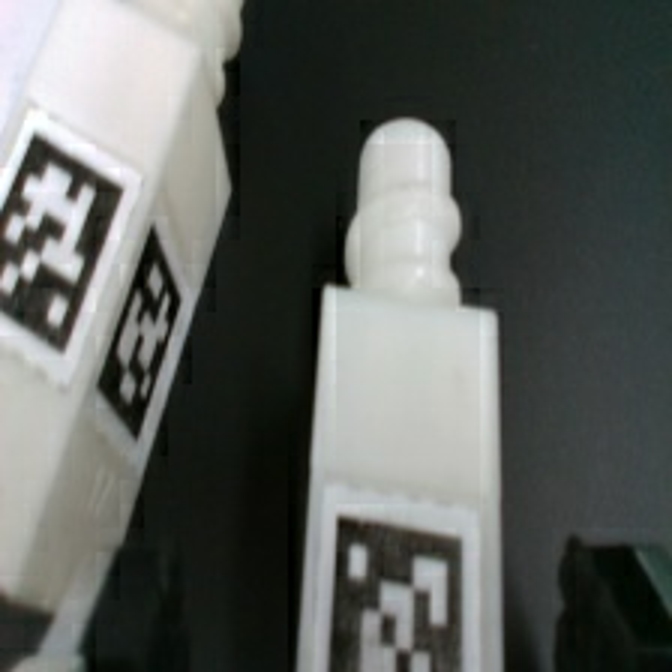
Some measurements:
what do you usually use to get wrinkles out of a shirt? An iron
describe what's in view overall Two white, square-sided pieces with rounded, ridged ends lie over a dark surface, one in the middle and one tilted at the left. Both carry black-and-white square markers. Dark, blurry parts show at the lower left and right edges, likely the gripper's fingers.
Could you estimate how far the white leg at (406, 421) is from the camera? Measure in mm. 77 mm
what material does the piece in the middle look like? Plastic, by the look of it
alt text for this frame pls Two white ridged-end pieces with black-and-white square markers against a dark background.
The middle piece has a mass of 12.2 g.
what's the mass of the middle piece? The middle piece has a mass of 12.2 g.
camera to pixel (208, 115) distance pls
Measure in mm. 101 mm
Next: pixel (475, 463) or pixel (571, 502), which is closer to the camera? pixel (475, 463)
